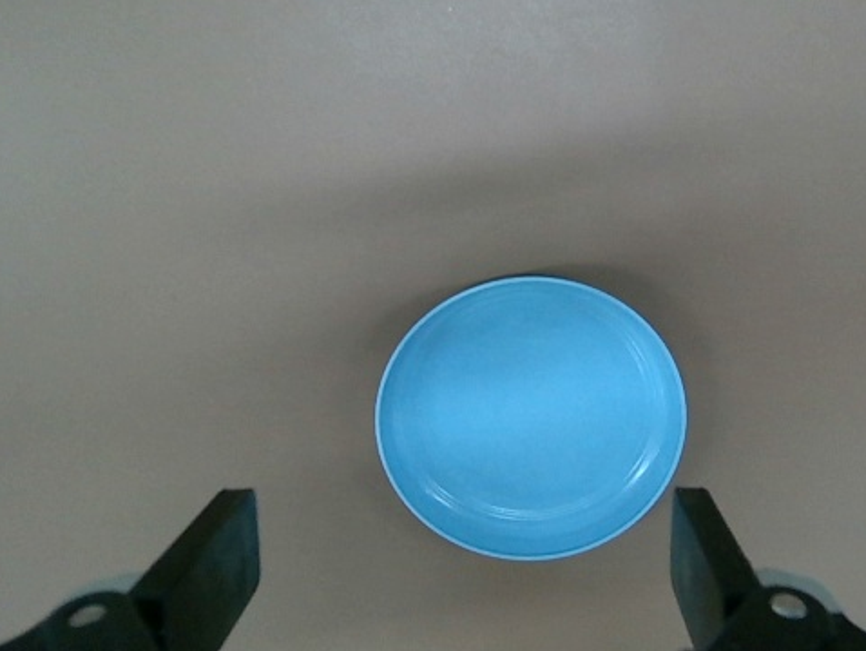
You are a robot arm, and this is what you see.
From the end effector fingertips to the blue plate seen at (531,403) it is 30.8 centimeters.
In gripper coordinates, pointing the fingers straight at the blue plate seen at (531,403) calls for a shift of 2.4 centimeters right and 7.4 centimeters down.
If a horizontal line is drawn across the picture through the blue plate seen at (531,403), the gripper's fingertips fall below it.
